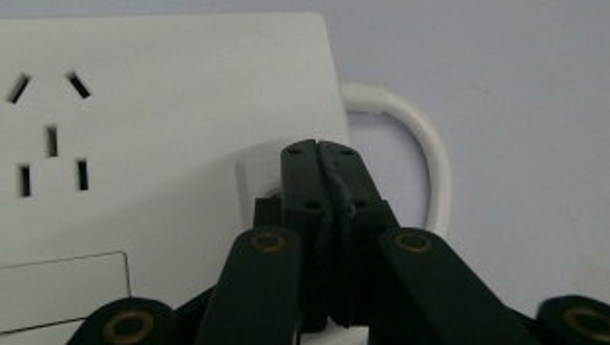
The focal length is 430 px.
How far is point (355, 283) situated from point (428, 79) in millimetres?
107

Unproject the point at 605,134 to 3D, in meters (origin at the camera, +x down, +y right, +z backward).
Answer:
(-0.016, 0.123, -0.179)

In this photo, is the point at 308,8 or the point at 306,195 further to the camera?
the point at 308,8

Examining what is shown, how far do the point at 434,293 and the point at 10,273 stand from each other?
89 mm

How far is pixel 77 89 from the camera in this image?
0.347 ft

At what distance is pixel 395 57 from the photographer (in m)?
0.16

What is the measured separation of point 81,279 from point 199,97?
54 millimetres

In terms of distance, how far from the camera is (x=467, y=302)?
6.2cm

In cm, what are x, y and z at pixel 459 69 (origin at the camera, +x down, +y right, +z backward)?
(-4.0, 6.0, -16.8)

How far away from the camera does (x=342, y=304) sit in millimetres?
84

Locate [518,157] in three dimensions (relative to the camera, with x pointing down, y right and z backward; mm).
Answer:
(-6, 81, -165)

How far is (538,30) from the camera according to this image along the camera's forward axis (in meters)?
0.18

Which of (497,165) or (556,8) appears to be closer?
(497,165)

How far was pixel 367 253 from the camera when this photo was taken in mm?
80

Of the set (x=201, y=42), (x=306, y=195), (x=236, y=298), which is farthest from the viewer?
(x=201, y=42)

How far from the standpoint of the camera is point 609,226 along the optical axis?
168 millimetres

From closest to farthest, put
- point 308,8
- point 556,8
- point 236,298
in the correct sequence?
1. point 236,298
2. point 308,8
3. point 556,8

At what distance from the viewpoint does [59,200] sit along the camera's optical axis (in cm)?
9.9

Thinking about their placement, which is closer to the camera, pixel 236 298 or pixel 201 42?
pixel 236 298

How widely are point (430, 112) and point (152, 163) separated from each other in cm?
10.3

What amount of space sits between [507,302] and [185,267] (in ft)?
0.37

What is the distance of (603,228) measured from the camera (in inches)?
6.59

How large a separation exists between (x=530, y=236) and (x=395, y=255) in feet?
0.36
